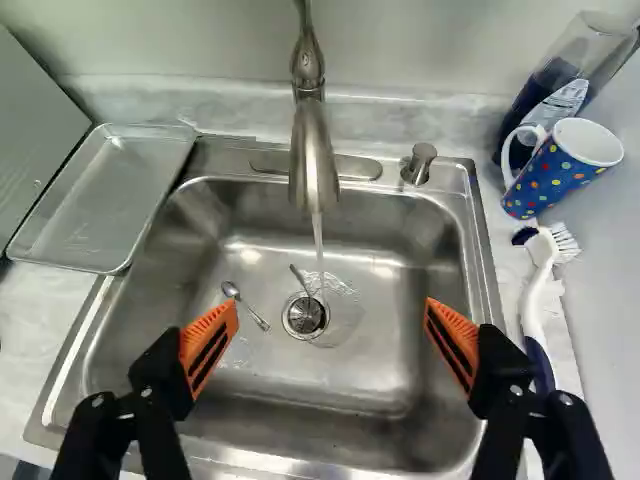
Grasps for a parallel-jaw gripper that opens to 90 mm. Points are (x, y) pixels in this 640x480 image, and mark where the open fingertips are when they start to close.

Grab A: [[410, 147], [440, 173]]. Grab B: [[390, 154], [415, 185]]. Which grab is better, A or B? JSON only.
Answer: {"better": "A", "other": "misses"}

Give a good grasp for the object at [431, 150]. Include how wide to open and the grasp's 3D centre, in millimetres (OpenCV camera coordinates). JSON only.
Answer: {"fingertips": [[403, 158], [435, 169]], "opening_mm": 61, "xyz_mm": [164, -163, 441]}

